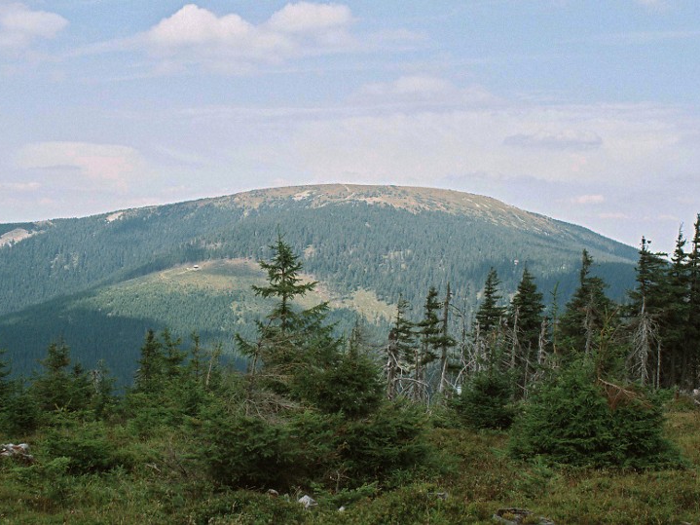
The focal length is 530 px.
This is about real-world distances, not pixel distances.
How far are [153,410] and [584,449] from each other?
673 inches

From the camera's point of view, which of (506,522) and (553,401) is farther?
(553,401)

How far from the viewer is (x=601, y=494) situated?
11.6m

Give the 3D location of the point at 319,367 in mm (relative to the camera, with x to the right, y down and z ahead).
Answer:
(-867, 3007, 15093)

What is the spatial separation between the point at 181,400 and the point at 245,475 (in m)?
9.32

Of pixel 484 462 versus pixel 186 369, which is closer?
pixel 484 462

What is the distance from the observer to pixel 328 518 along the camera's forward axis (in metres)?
9.77

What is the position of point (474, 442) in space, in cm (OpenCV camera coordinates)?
(464, 674, 1998)

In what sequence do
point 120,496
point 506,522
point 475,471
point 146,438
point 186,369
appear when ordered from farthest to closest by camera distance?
point 186,369, point 146,438, point 475,471, point 120,496, point 506,522

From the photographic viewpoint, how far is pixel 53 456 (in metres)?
14.3

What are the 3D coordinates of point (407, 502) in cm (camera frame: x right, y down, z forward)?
(112, 470, 1044)

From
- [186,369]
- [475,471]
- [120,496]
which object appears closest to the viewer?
[120,496]

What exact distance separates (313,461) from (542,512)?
16.5 ft

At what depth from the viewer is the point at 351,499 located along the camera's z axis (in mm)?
11085

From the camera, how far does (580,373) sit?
1449 centimetres

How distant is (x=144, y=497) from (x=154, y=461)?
11.1ft

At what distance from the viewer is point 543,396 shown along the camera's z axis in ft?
50.1

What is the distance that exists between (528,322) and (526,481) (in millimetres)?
34477

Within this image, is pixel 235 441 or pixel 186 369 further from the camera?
pixel 186 369

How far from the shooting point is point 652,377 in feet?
132

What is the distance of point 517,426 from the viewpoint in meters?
17.0

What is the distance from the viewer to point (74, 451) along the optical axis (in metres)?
14.4

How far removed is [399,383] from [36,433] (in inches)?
1006
